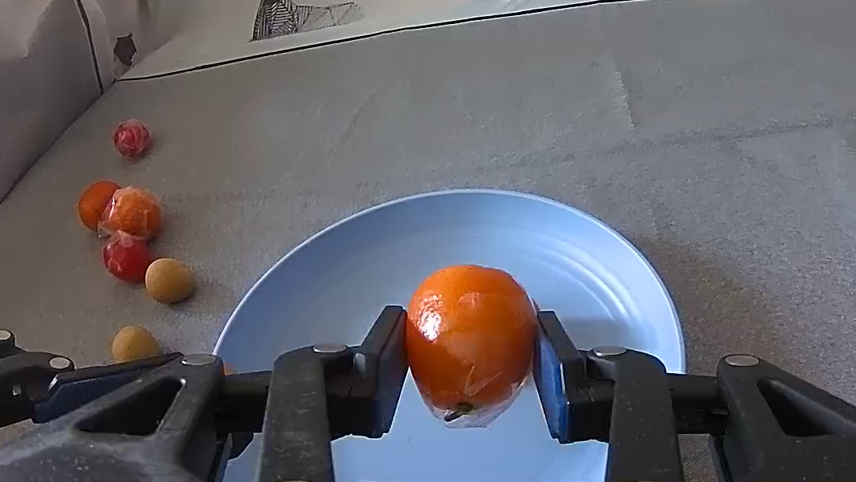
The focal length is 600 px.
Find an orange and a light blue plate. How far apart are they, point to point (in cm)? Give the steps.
Orange: pixel (470, 319), depth ≈ 12.4 cm
Light blue plate: pixel (327, 290), depth ≈ 28.7 cm
Difference in the image plane ≈ 7.4 cm
Depth difference = 28.7 - 12.4 = 16.3 cm
Distance = √(difference in the image plane² + depth difference²) = √(7.4² + 16.3²) = 17.9 cm
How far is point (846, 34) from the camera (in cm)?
40.1
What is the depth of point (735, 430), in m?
0.073
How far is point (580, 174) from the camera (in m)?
0.337
